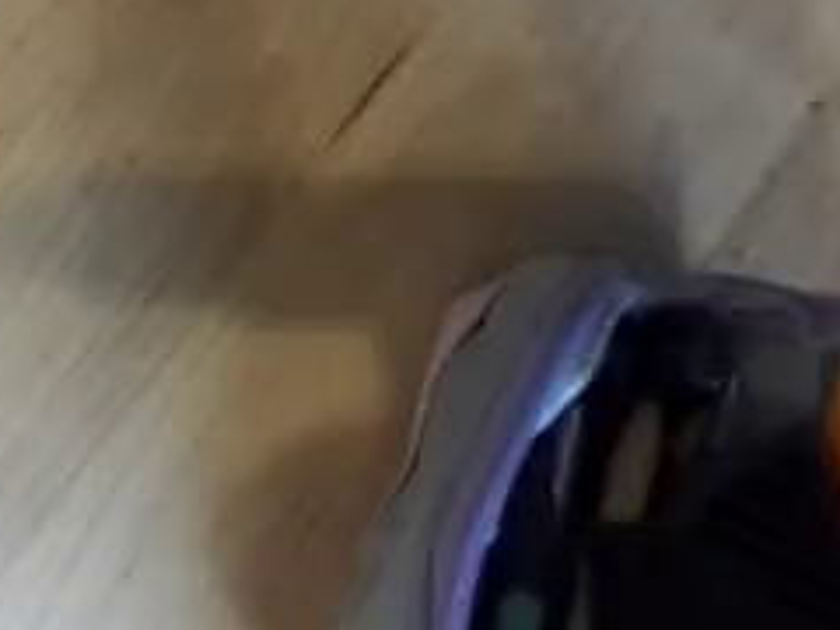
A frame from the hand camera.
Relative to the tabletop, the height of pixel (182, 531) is 0 cm.
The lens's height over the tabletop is 31 cm.
